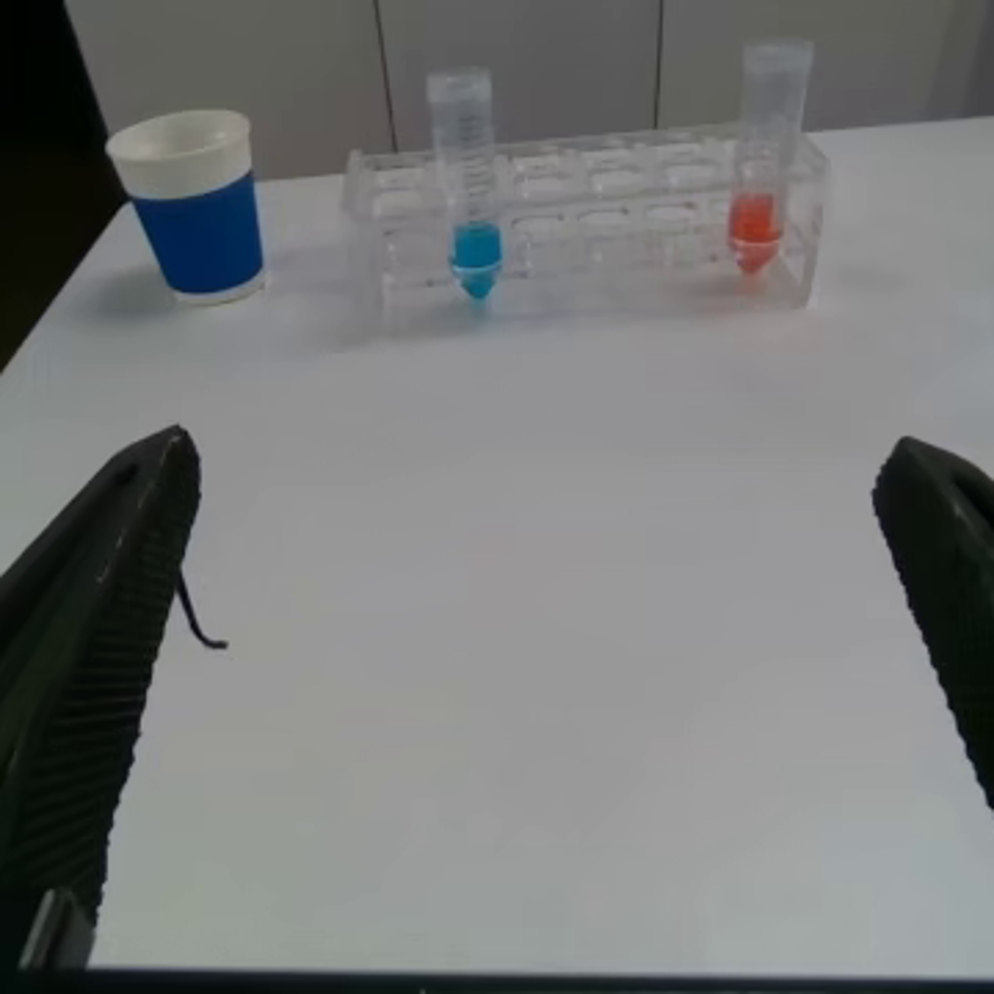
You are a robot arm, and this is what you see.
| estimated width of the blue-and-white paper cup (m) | 0.06 |
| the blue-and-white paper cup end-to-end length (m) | 0.11 |
